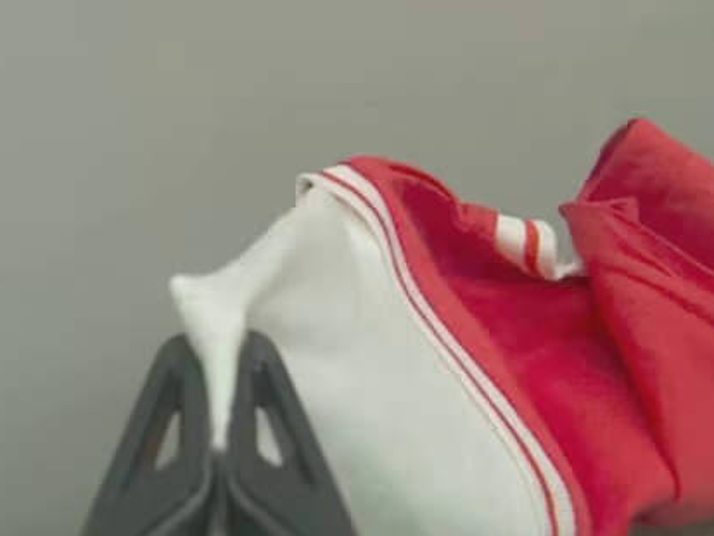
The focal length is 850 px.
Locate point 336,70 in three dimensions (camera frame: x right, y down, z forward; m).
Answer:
(-0.010, -0.085, 0.370)

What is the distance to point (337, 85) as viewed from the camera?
0.374m

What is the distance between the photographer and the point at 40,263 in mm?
356

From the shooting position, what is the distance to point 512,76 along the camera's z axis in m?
0.409

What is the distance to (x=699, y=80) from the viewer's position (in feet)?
1.497

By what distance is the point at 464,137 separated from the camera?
0.415 metres

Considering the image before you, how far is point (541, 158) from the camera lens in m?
0.440

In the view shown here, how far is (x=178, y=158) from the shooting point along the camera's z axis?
35.9 centimetres

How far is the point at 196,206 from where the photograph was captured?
1.228ft

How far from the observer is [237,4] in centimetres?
33.7

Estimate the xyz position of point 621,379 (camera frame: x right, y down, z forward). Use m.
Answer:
(0.067, 0.029, 0.234)
